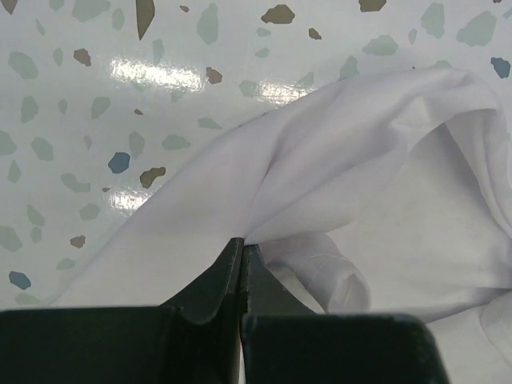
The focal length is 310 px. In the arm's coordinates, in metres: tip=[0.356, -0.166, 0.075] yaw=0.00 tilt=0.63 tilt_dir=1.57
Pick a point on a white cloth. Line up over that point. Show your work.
White cloth: pixel (353, 160)
Spot straight below the gripper: (247, 214)
Offset right in the image ≈ 0.059 m
Offset up in the image ≈ 0.038 m
Image right, in the arm's axes = (cos(yaw), sin(yaw)) = (cos(0.00), sin(0.00)) = (1.000, 0.000)
Image up, in the arm's axes = (-sin(yaw), cos(yaw)) = (0.000, 1.000)
Move = offset right * image right + offset up * image up = 0.059 * (1.000, 0.000) + 0.038 * (0.000, 1.000) = (0.059, 0.038) m
New position = tip + move = (0.356, -0.166) + (0.059, 0.038) = (0.415, -0.128) m
Distance to move = sqrt(0.059^2 + 0.038^2) = 0.070 m
Lined up before moving (within 0.02 m)? 0.070 >= 0.02, so no
